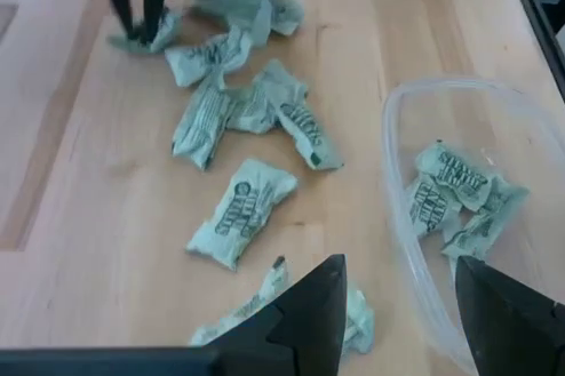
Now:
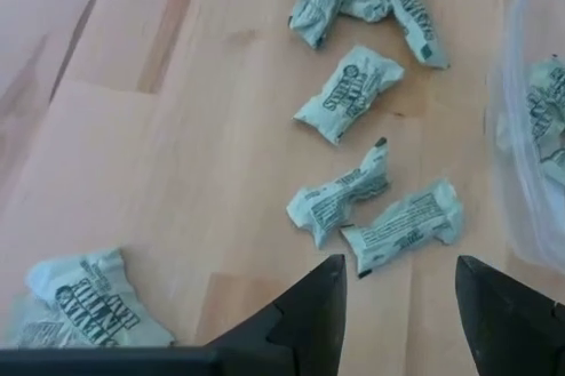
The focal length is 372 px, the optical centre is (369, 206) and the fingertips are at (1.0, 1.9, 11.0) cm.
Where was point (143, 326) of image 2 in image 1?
out of view
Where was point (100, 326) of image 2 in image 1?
out of view
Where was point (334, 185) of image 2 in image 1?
[232, 319]
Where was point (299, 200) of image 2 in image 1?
[197, 339]
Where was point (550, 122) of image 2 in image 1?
[446, 206]
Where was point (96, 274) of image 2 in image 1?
out of view
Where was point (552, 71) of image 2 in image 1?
[440, 155]
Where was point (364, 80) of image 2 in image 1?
[256, 196]
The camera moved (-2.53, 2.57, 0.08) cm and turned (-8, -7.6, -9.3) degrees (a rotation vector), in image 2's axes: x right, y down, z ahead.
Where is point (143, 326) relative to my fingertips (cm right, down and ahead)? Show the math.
In image 1: out of view, so can't triangulate
Depth ≈ 14.3 cm
Right of the camera = (x - centre x) * depth / focal length = (143 - 369) * 14.3 / 372 = -8.7 cm
Down from the camera = (y - centre y) * depth / focal length = (326 - 206) * 14.3 / 372 = 4.6 cm
From the fingertips = (right, down, depth) - fingertips = (-8.7, 4.6, 14.3) - (1.0, 1.9, 11.0) = (-9.7, 2.7, 3.3) cm
Is that point where the fingertips would close? no
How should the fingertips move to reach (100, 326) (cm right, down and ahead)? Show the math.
In image 1: out of view, so can't triangulate
Depth ≈ 13.6 cm
Right of the camera ≈ -10.0 cm
Down from the camera ≈ 4.4 cm
From the fingertips = (right, down, depth) - fingertips = (-10.0, 4.4, 13.6) - (1.0, 1.9, 11.0) = (-11.0, 2.5, 2.6) cm
Is that point where the fingertips would close? no
